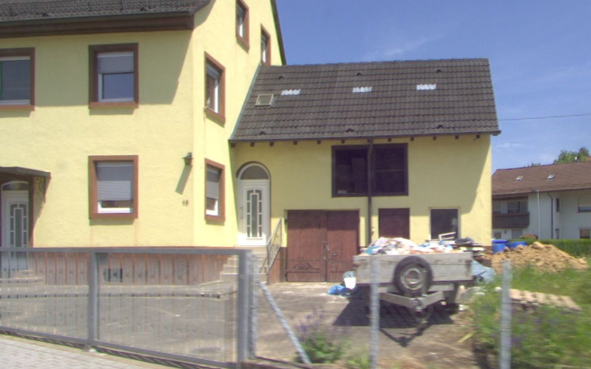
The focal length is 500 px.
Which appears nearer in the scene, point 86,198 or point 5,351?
point 5,351

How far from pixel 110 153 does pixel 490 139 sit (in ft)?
34.6

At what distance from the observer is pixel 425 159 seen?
14.9 m

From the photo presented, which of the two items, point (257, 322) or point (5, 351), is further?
point (5, 351)

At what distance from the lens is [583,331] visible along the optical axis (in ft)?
15.1

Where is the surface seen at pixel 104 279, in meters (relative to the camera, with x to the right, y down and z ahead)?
(-2.37, 1.17, 6.69)

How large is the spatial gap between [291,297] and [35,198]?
7618 mm

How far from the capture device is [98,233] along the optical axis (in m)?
14.2

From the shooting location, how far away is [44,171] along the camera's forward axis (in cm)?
1441

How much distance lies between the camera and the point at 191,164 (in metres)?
13.6

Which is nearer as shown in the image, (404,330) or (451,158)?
(404,330)

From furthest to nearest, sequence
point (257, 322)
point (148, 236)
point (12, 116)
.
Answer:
point (12, 116), point (148, 236), point (257, 322)

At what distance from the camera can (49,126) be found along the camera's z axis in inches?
586

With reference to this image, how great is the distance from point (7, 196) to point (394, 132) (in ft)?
35.8

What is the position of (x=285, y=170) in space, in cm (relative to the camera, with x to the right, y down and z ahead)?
(-27, -40, 1605)

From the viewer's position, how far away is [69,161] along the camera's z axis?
577 inches

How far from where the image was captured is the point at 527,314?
5.18 m

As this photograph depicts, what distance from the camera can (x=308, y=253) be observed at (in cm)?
1570

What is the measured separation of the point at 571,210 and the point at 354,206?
40.0 metres

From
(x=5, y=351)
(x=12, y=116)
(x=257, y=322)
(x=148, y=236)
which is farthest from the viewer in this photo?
(x=12, y=116)

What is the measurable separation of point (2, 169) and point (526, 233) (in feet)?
152

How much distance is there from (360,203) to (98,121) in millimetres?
7457

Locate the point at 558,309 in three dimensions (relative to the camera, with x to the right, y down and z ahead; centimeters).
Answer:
(278, 126, 493)
